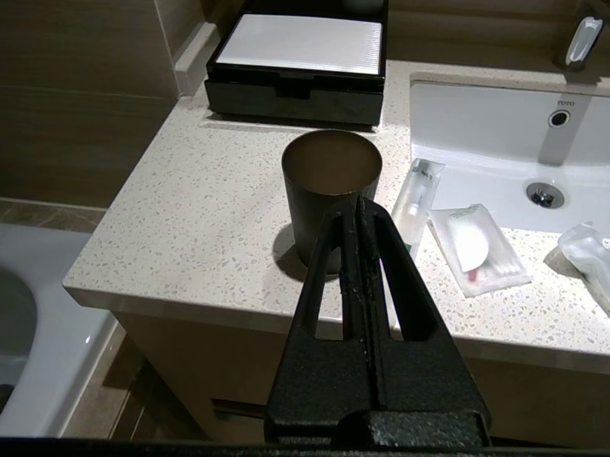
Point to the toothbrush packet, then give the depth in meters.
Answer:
(415, 199), 0.435 meters

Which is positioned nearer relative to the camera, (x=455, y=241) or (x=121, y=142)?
(x=455, y=241)

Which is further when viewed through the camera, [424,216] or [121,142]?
[121,142]

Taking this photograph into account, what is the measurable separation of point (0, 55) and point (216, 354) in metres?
0.539

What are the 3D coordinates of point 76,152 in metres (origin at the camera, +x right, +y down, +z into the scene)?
(-0.404, -0.135, 0.747)

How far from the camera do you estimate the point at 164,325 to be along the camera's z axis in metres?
0.464

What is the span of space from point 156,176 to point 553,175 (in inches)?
24.46

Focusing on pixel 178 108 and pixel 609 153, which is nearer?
pixel 178 108

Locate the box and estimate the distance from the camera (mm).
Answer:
(297, 70), 503 mm

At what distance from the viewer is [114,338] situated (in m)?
0.620

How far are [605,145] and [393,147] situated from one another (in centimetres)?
40.3

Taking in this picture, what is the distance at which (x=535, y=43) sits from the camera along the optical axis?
66.5cm

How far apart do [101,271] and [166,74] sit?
328mm

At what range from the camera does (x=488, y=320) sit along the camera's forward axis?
34.2 cm

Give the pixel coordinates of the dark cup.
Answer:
(330, 190)

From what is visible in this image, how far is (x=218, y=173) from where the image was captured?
1.553 feet

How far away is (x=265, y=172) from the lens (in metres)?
0.473

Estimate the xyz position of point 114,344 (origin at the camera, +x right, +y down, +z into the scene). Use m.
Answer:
(-0.280, 0.172, 0.616)

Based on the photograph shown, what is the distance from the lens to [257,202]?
0.441m

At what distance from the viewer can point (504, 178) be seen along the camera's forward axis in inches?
26.86
